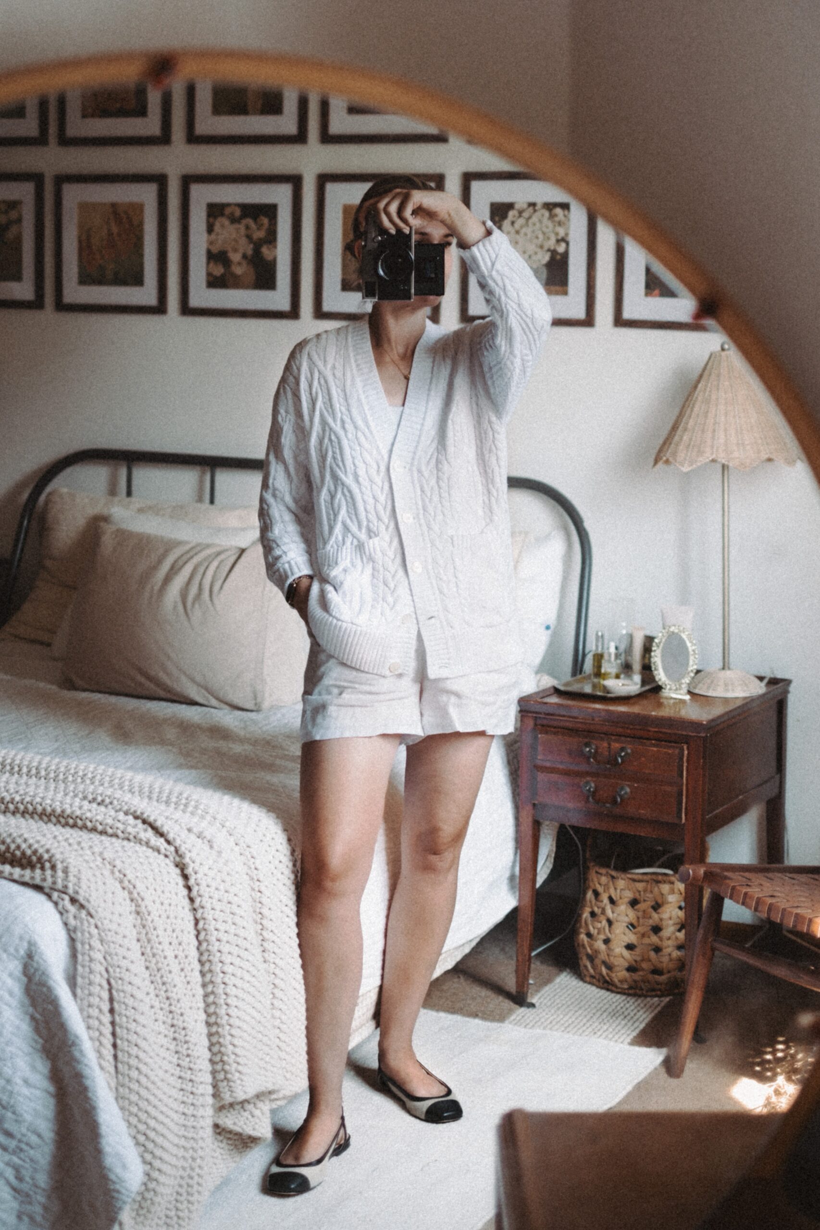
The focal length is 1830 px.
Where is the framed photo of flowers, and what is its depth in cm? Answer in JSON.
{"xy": [537, 240], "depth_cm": 438.7}
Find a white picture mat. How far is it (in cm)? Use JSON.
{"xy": [575, 246], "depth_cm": 433.1}
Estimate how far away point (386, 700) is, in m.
4.95
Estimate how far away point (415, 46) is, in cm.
374.0
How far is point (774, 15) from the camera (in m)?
3.66
